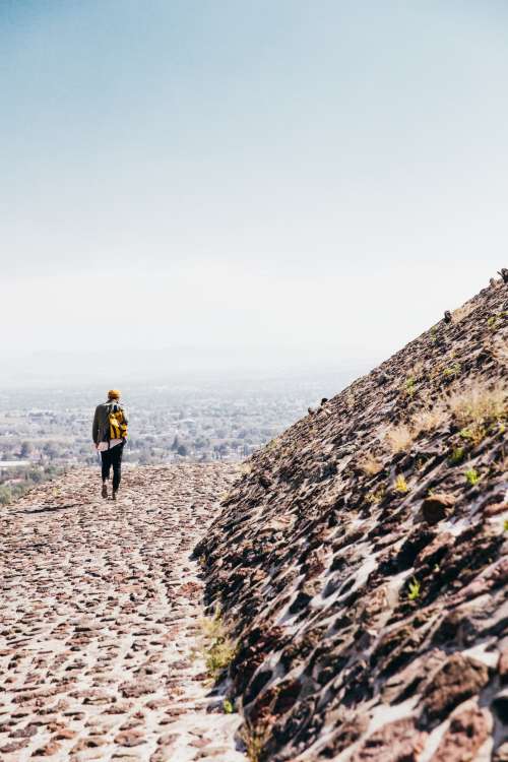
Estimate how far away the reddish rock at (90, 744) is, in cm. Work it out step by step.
Edge pixels: (74, 747), (106, 742)
Physical size ~ 31.0 cm
Size in the image = sqrt((106 - 74)**2 + (747 - 742)**2) = 32 px
Focal length ~ 610 px
Depth = focal length * physical size / size in the image = 610 * 31.0 / 32 = 590.9 cm
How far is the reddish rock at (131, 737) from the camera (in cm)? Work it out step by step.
Edge pixels: (115, 740), (144, 737)
Physical size ~ 28.7 cm
Size in the image = sqrt((144 - 115)**2 + (740 - 737)**2) = 29 px
Depth = focal length * physical size / size in the image = 610 * 28.7 / 29 = 603.7 cm
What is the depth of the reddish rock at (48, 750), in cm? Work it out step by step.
Edge pixels: (33, 756), (58, 742)
Physical size ~ 28.0 cm
Size in the image = sqrt((58 - 33)**2 + (756 - 742)**2) = 29 px
Depth = focal length * physical size / size in the image = 610 * 28.0 / 29 = 589.0 cm
